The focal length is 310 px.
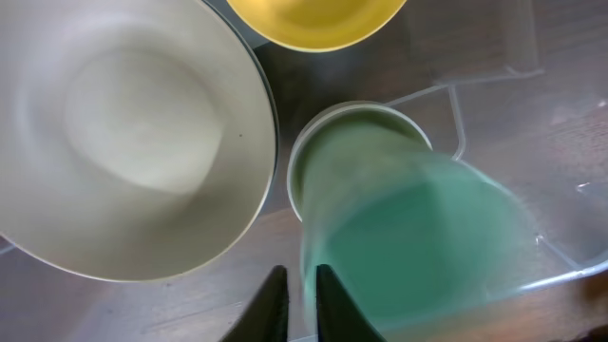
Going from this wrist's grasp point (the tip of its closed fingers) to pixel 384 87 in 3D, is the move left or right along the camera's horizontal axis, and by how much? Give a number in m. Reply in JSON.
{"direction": "right", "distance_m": 0.065}

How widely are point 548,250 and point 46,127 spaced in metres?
0.446

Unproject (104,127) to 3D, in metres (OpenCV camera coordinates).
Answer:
(-0.153, -0.034, 0.234)

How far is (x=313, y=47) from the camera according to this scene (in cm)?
17.6

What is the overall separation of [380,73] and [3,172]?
0.916ft

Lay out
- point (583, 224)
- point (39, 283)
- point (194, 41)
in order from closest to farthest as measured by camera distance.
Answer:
point (194, 41) < point (583, 224) < point (39, 283)

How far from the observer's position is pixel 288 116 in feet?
0.845

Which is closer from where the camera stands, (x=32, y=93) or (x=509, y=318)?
(x=32, y=93)

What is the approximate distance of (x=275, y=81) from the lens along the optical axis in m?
0.248

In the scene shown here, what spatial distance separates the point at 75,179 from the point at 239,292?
7.10 inches

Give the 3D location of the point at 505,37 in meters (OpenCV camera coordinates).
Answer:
(0.156, -0.104, 0.237)

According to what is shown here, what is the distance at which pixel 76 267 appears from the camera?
216 mm

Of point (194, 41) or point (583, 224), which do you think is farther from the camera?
point (583, 224)

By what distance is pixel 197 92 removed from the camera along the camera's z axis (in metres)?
0.229

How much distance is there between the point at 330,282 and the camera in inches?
3.12

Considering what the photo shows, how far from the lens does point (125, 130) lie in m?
0.236

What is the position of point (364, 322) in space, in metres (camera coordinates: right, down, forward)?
(0.012, 0.030, 0.061)

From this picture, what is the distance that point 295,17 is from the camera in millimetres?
207

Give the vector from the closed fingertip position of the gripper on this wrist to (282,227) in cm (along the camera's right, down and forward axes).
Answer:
(-2.0, 1.9, 19.6)

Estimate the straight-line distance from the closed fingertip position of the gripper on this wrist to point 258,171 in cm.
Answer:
13.0

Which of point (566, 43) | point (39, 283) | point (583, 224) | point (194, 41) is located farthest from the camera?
point (39, 283)

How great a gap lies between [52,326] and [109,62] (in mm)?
309

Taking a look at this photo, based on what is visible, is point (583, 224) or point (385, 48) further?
point (583, 224)

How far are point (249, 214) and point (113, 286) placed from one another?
212 mm

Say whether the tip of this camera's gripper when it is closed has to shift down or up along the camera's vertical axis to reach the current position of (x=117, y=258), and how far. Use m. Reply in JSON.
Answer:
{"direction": "down", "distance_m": 0.031}

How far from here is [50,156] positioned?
229mm

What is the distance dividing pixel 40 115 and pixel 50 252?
9.8 centimetres
